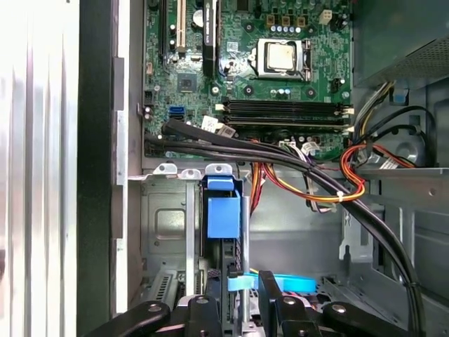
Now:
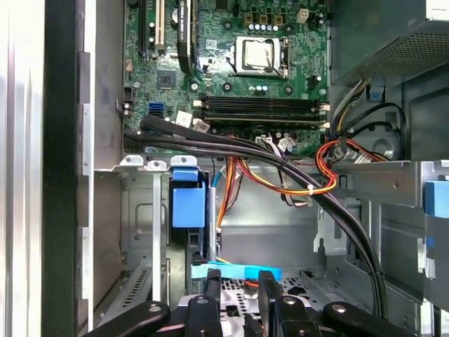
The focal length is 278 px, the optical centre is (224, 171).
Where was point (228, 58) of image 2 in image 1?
[249, 61]
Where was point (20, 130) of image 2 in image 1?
[39, 135]
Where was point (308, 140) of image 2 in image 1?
[331, 144]
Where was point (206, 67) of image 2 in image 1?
[227, 69]
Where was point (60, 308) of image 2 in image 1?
[95, 323]
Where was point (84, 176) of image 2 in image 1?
[118, 186]
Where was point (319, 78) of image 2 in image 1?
[343, 81]
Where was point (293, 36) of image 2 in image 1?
[315, 38]
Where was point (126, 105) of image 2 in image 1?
[147, 109]
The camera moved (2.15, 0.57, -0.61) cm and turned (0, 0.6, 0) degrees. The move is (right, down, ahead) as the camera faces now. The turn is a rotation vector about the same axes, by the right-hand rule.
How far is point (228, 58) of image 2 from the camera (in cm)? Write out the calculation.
Same point in image 1: (249, 61)
Lens distortion: small
With the camera's turn undone = (249, 61) rotated by (0, -0.6, 0) degrees = (246, 61)
Shift in x = 246 - 228 = 18 px
Pixels from centre = 246 - 224 = 22 px
Depth = (focal length * move right - pixels from centre * move ahead) / shift = (278 * 2.15 - 22 * (-0.61)) / 18 = (597.7 - (-13.42)) / 18 = 611.12 / 18 = 34.0 cm
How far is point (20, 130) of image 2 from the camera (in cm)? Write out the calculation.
Same point in image 1: (39, 135)
Lens distortion: small
With the camera's turn undone = (39, 135) rotated by (0, -0.6, 0) degrees = (35, 135)
Shift in x = 35 - 20 = 15 px
Pixels from centre = 35 - 224 = -189 px
Depth = (focal length * move right - pixels from centre * move ahead) / shift = (278 * 2.15 - (-189) * (-0.61)) / 15 = (597.7 - 115.29) / 15 = 482.41 / 15 = 32.2 cm
